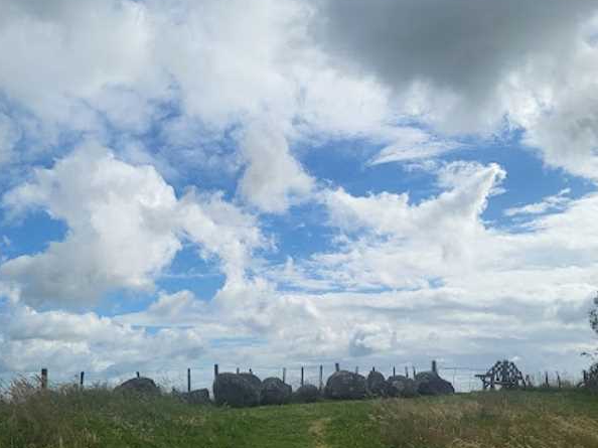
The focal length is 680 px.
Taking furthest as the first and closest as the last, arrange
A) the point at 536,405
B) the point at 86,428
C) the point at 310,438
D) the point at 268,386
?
the point at 268,386, the point at 536,405, the point at 310,438, the point at 86,428

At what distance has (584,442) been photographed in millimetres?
15337

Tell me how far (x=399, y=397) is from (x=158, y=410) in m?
21.0

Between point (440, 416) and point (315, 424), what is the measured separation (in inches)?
224

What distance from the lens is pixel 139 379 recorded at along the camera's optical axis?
36263 millimetres

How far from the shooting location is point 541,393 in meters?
44.7

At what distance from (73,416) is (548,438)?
40.6 feet

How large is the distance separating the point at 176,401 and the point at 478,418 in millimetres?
13875

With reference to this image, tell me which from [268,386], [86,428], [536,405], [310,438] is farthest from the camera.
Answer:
[268,386]

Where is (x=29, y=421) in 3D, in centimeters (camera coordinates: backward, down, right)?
(-1695, 477, -648)

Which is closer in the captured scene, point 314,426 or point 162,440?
point 162,440

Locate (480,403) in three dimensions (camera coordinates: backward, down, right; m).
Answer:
(-32.31, 8.68, 8.81)

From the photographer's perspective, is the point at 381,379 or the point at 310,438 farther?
the point at 381,379

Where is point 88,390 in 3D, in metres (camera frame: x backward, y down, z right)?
(-26.47, 6.31, -7.97)

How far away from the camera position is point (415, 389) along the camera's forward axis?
46.9 m

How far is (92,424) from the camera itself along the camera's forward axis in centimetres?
1832

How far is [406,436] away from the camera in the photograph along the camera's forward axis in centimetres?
1929

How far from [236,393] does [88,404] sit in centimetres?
1789

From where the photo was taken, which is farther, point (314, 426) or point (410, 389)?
point (410, 389)

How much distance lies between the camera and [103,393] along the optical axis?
2622 cm

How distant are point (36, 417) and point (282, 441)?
815 centimetres

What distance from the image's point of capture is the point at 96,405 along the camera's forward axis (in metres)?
23.0

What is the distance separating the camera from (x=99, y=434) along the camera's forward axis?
17265 millimetres
